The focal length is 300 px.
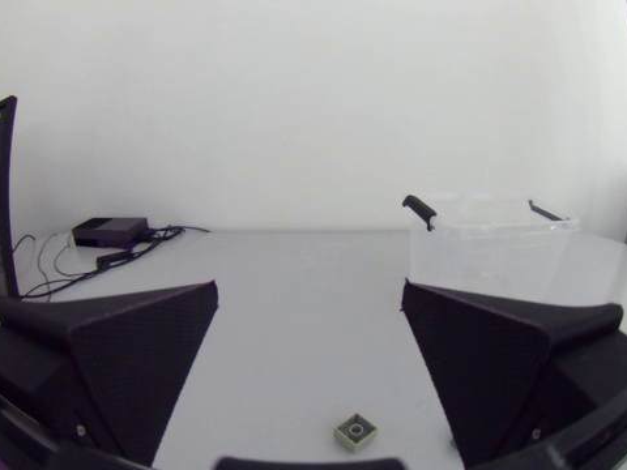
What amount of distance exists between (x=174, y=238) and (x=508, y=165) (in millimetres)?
1013

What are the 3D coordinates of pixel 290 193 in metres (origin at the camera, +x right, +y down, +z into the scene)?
(-0.061, -0.110, 0.785)

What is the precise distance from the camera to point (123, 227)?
2.292 feet

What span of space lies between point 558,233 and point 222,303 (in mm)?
564

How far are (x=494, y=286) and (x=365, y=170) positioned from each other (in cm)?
47.0

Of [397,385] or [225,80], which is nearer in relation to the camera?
[397,385]

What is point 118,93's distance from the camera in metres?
0.672

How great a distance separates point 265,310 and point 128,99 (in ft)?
2.374

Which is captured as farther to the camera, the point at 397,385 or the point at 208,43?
the point at 208,43

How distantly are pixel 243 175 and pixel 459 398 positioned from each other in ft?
2.514

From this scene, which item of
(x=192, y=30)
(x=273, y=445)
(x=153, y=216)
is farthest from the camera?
(x=153, y=216)

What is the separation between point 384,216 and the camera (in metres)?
0.804

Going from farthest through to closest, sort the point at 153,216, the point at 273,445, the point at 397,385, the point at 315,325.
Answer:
the point at 153,216 > the point at 315,325 > the point at 397,385 > the point at 273,445

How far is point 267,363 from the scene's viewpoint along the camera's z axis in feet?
1.204

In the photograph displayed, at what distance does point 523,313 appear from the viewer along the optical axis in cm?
5.2

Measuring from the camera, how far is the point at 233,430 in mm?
264

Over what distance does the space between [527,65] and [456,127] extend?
34.7 centimetres

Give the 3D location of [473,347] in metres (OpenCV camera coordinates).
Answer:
(0.040, 0.029, 0.063)

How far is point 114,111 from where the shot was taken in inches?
27.30

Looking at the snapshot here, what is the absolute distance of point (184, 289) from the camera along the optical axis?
0.273 ft

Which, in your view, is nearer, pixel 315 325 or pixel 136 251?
pixel 315 325

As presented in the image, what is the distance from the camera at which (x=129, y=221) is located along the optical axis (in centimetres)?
74.7

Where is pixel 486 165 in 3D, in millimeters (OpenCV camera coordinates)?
(507, -195, 742)
